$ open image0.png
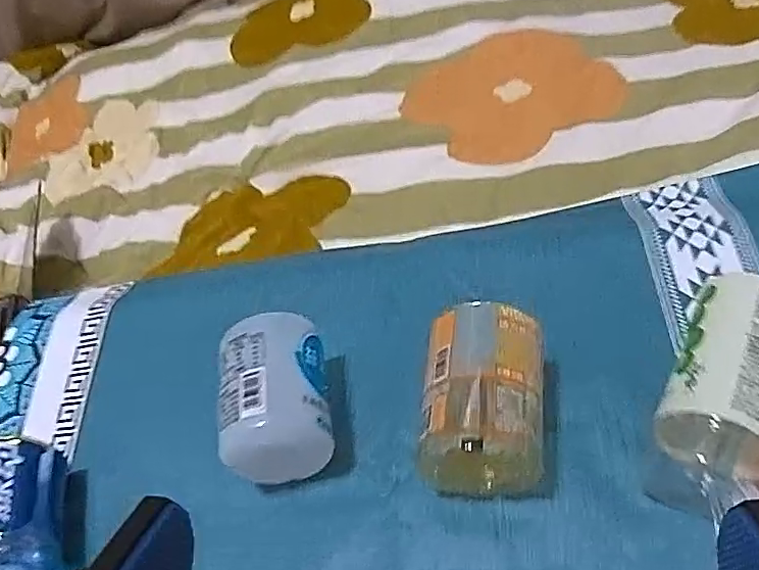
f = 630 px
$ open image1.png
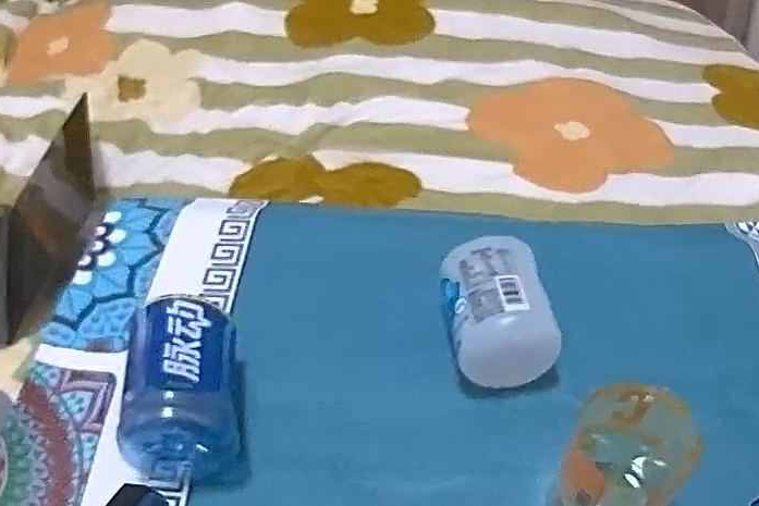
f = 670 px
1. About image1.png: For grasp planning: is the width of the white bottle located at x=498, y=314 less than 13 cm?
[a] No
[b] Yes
b
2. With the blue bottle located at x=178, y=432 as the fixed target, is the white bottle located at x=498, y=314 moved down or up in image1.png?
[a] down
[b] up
a
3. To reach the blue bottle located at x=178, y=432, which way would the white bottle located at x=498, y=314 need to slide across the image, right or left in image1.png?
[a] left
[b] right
a
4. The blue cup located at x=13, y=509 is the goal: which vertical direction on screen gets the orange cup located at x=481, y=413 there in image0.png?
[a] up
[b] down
b
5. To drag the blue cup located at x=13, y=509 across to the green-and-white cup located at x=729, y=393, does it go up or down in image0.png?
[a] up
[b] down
a
